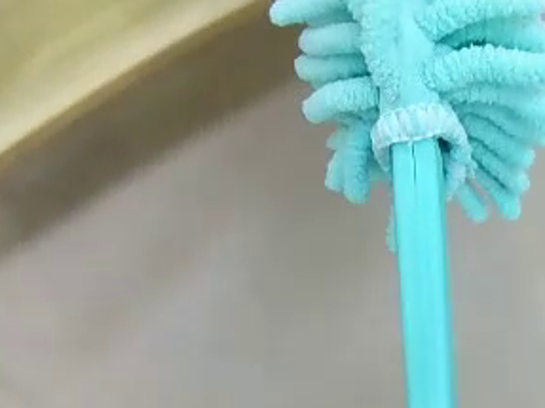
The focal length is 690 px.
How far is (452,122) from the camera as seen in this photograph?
125 millimetres

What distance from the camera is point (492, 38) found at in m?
0.128

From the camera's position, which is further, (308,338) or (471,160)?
(308,338)

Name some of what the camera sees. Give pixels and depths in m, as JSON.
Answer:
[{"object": "teal handle", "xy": [428, 319], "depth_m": 0.124}, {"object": "shelf board", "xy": [23, 92], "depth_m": 0.297}]

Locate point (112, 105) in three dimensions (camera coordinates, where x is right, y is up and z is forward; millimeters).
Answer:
(-110, 69, 467)

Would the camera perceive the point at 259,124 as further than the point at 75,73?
Yes

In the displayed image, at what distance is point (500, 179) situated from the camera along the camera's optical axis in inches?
5.70

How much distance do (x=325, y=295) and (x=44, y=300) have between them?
187mm

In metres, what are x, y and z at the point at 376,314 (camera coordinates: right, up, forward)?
(0.066, -0.069, 0.430)

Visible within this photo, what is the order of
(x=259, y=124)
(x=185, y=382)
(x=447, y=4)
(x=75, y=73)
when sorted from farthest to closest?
(x=259, y=124), (x=185, y=382), (x=75, y=73), (x=447, y=4)

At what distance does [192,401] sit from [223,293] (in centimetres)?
7.1

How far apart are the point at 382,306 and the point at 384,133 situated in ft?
1.048

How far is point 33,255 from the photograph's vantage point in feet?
1.470

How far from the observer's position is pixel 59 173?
459 mm

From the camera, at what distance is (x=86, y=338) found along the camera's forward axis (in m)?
0.435

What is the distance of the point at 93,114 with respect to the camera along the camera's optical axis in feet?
1.531

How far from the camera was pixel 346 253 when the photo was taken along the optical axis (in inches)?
17.29

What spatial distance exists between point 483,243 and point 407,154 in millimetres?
332
